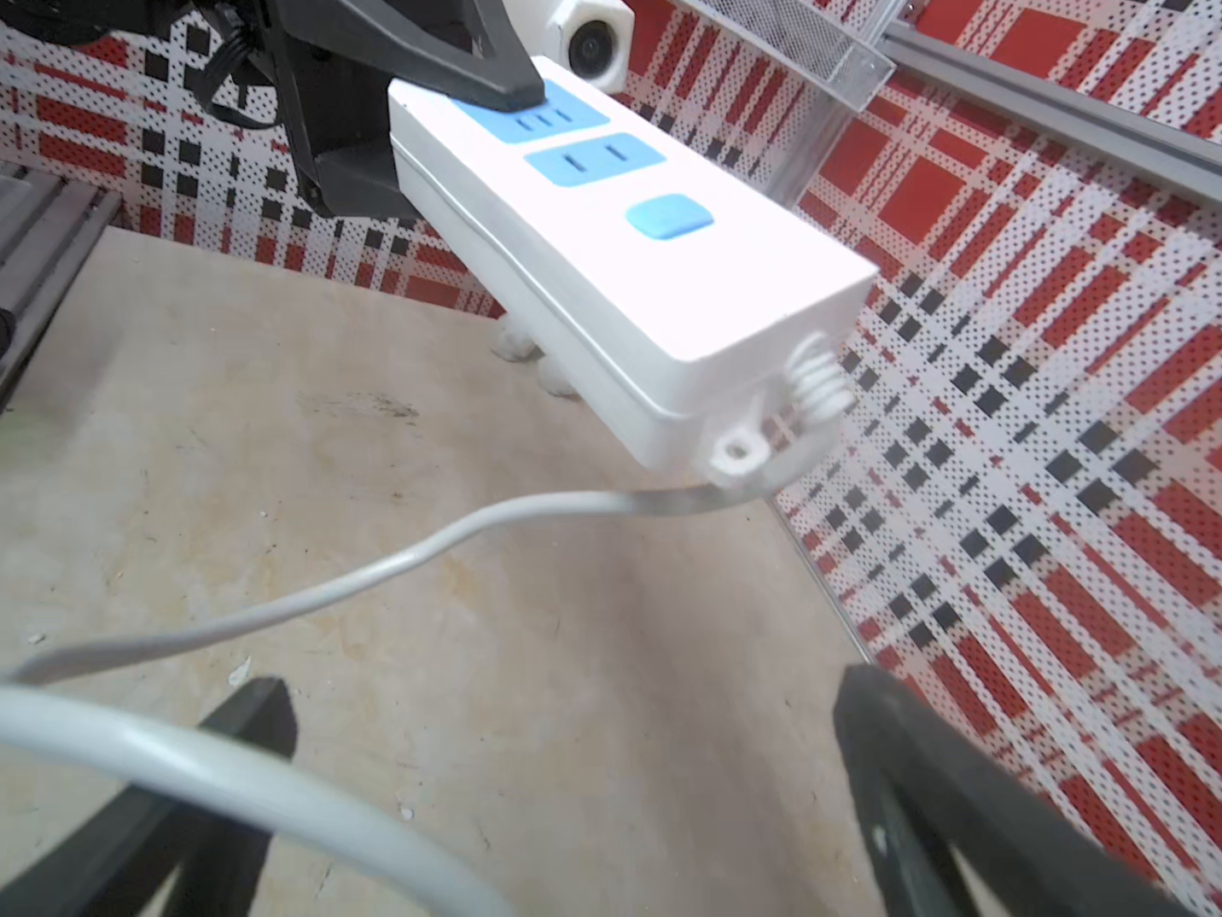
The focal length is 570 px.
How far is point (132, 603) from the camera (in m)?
0.328
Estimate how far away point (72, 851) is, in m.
0.063
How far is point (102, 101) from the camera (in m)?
0.539
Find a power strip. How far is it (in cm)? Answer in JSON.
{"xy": [675, 289], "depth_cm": 10.7}
